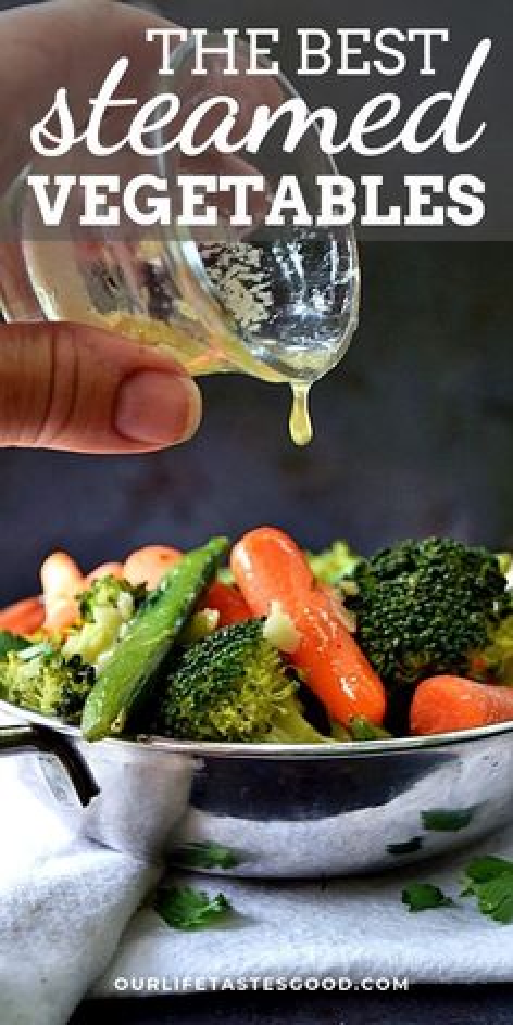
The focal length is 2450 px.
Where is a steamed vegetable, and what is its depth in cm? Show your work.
Pixel: (148, 643)
Endpoints: (88, 739), (214, 539)
Size in pixels = √((214 − 88)² + (739 − 539)²) = 236 px
Actual size ≈ 5.9 cm
Depth = focal length × actual size / size in pixels = 2450 × 5.9 / 236 = 61.2 cm
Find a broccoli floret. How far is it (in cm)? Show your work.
Pixel: (233, 691)
Endpoints: (168, 680), (322, 737)
Size in pixels = √((322 − 168)² + (737 − 680)²) = 164 px
Actual size ≈ 4.0 cm
Depth = focal length × actual size / size in pixels = 2450 × 4.0 / 164 = 59.8 cm
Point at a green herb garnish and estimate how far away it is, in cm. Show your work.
Pixel: (190, 908)
Endpoints: (155, 904), (229, 910)
Size in pixels = √((229 − 155)² + (910 − 904)²) = 74 px
Actual size ≈ 1.8 cm
Depth = focal length × actual size / size in pixels = 2450 × 1.8 / 74 = 59.6 cm
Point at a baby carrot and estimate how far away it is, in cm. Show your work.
Pixel: (311, 622)
Endpoints: (248, 535), (377, 724)
Size in pixels = √((377 − 248)² + (724 − 535)²) = 229 px
Actual size ≈ 5.9 cm
Depth = focal length × actual size / size in pixels = 2450 × 5.9 / 229 = 63.1 cm
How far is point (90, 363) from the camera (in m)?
0.542
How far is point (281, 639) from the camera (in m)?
0.622
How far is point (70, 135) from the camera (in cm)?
59.2
